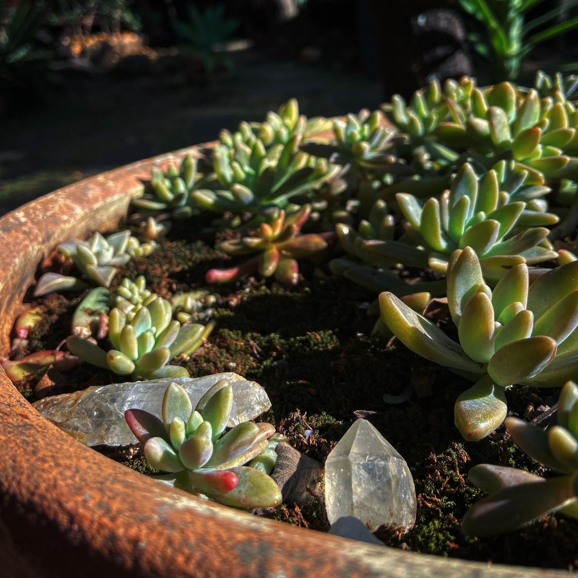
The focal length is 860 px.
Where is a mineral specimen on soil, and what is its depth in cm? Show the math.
Position in the image: (146, 395)
Opposite edges: (42, 414), (264, 392)
Size in the image = √((264 - 42)² + (414 - 392)²) = 223 px
Real size ≈ 9.4 cm
Depth = focal length × real size / size in the image = 860 × 9.4 / 223 = 36.3 cm
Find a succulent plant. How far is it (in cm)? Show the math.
Position in the image: (474, 224)
Opposite edges: (363, 244), (553, 214)
Size in the image = √((553 - 363)² + (244 - 214)²) = 192 px
Real size ≈ 9.0 cm
Depth = focal length × real size / size in the image = 860 × 9.0 / 192 = 40.3 cm
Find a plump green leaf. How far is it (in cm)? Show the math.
Position in the image: (423, 334)
Opposite edges: (379, 302), (482, 371)
Size in the image = √((482 - 379)² + (371 - 302)²) = 124 px
Real size ≈ 5.0 cm
Depth = focal length × real size / size in the image = 860 × 5.0 / 124 = 34.7 cm
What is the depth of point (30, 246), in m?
0.45
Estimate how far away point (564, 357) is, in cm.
33.4
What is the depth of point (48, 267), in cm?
47.6
